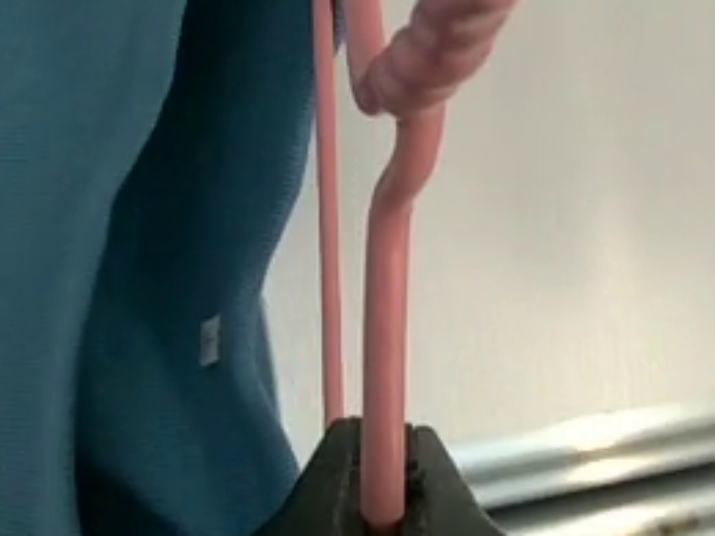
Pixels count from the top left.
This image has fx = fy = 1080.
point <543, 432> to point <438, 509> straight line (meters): 0.344
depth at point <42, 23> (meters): 0.335
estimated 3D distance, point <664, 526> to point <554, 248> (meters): 0.131
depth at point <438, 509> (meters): 0.103
